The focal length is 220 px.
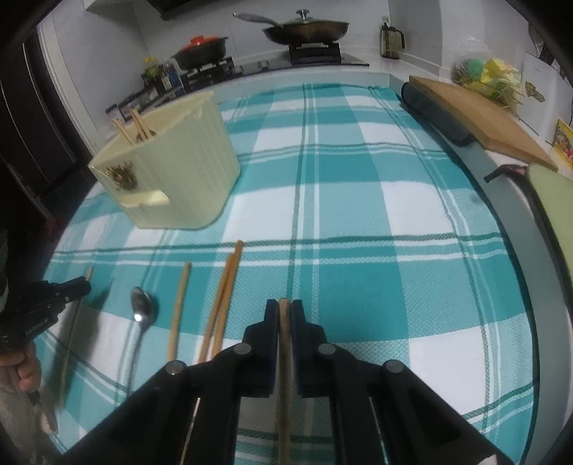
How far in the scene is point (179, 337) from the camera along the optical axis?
173 mm

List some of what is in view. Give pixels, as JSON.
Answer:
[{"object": "wooden cutting board", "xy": [480, 107]}]

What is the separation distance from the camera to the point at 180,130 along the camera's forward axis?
0.540 feet

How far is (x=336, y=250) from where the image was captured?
0.196 metres

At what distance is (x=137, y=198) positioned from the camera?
212 millimetres

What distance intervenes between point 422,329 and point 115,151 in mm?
406

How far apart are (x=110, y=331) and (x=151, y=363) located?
82mm

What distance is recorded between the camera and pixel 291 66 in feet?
1.677

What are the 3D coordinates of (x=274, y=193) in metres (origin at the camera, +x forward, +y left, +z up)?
(0.253, 0.010, 0.063)

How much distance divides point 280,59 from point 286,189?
2.701ft

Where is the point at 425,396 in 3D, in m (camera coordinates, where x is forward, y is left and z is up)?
(0.043, -0.042, -0.044)

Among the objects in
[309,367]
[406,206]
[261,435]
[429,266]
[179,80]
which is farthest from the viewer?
[179,80]

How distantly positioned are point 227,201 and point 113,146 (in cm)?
19.4

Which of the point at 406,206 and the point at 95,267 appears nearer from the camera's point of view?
the point at 406,206

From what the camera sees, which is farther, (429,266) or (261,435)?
(429,266)

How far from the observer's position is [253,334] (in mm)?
85

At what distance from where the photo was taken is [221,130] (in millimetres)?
228

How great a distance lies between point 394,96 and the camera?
15.99 inches
